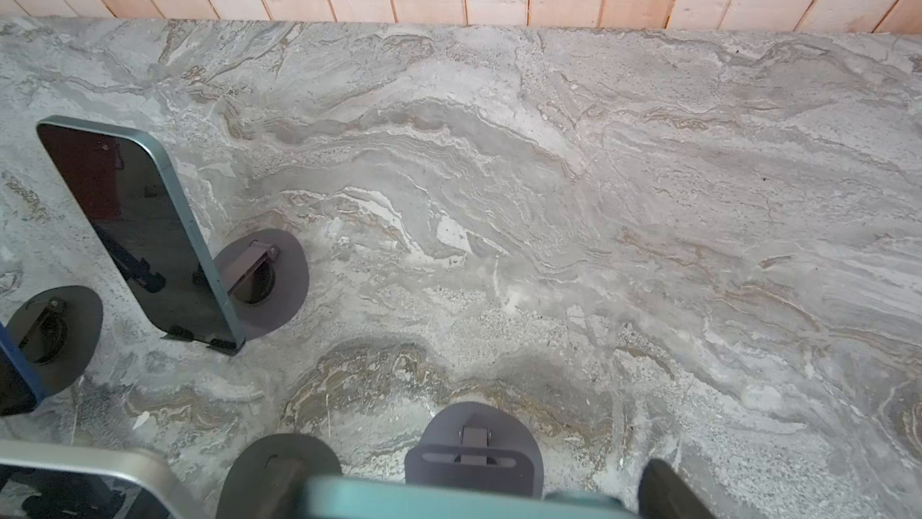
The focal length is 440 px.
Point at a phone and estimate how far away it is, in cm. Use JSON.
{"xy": [115, 167], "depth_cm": 21.9}
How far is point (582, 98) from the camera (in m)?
0.39
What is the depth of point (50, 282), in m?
0.36
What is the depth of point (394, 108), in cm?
40.5
